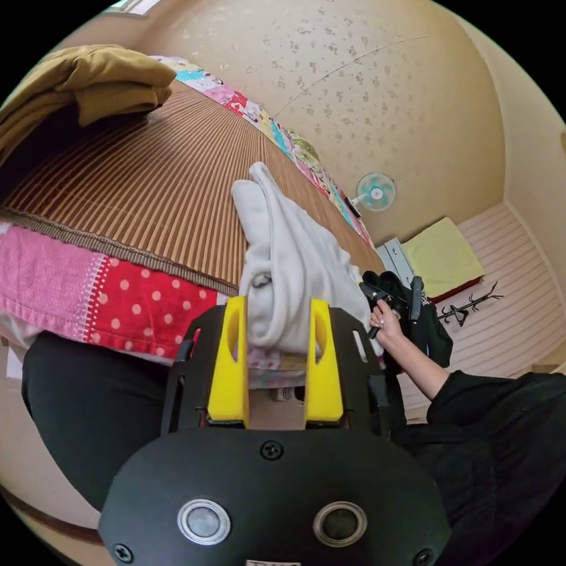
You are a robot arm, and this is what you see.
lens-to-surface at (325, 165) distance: 170 cm
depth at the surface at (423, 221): 234 cm
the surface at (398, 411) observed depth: 53 cm
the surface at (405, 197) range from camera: 201 cm
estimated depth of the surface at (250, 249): 31 cm
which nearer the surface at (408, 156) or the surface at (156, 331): The surface at (156, 331)
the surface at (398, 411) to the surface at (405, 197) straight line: 246 cm
